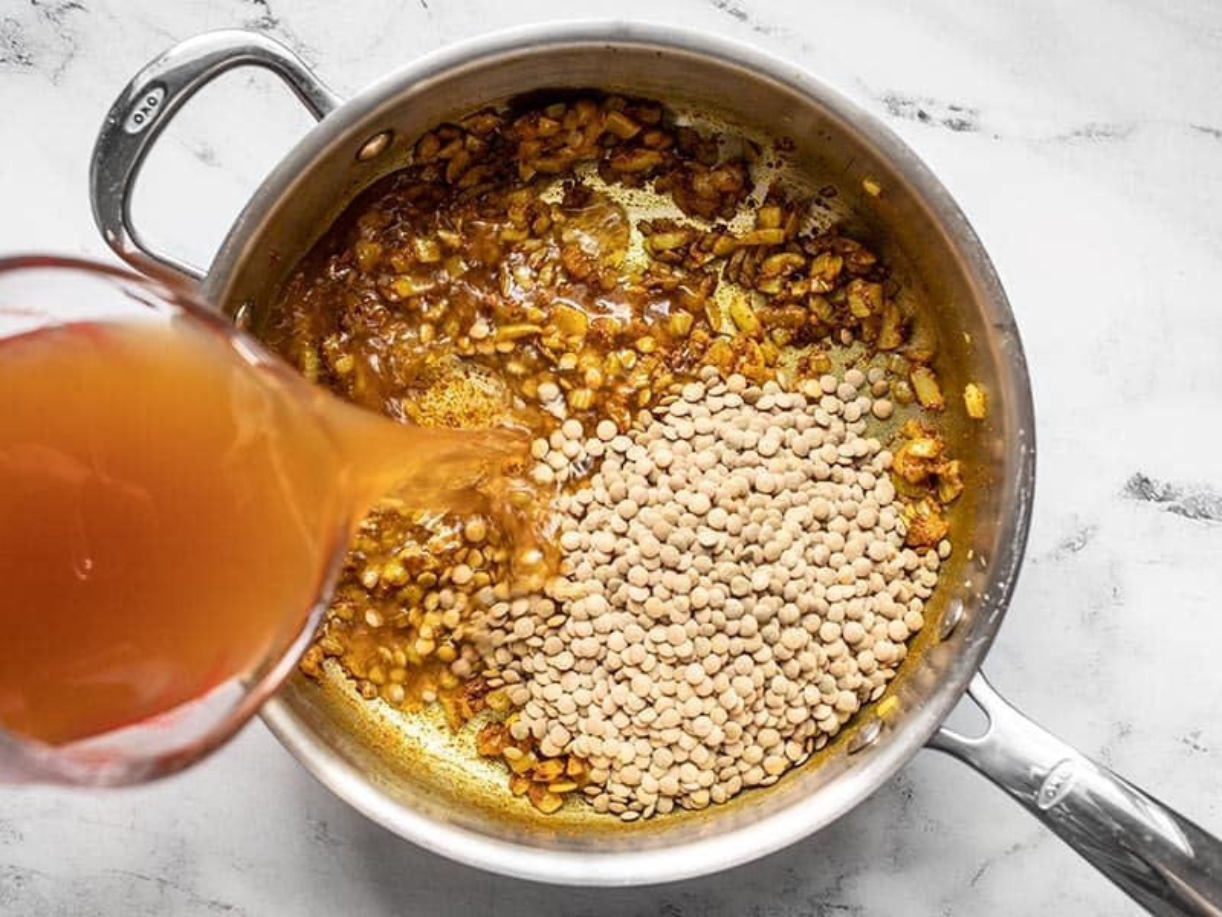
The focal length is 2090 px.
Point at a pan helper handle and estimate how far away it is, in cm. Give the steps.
Pixel: (156, 115)
Opposite edges: (95, 219), (263, 35)
Span in the image = √((263 − 95)² + (219 − 35)²) = 249 px
True span ≈ 7.4 cm
Distance from the camera = focal length × true span / span in the image = 2090 × 7.4 / 249 = 62.1 cm
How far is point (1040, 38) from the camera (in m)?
0.703
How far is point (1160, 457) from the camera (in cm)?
70.2
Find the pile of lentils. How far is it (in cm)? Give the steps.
Pixel: (714, 593)
Opposite edges: (585, 790), (874, 396)
Span in the image = √((874 − 585)² + (790 − 396)²) = 489 px
True span ≈ 15.7 cm
Distance from the camera = focal length × true span / span in the image = 2090 × 15.7 / 489 = 67.1 cm
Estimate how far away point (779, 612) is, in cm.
66.5
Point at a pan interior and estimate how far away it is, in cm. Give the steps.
Pixel: (871, 213)
Opposite edges: (639, 879), (700, 54)
Span in the image = √((700 − 639)² + (879 − 54)²) = 827 px
True span ≈ 26.2 cm
Distance from the camera = focal length × true span / span in the image = 2090 × 26.2 / 827 = 66.2 cm
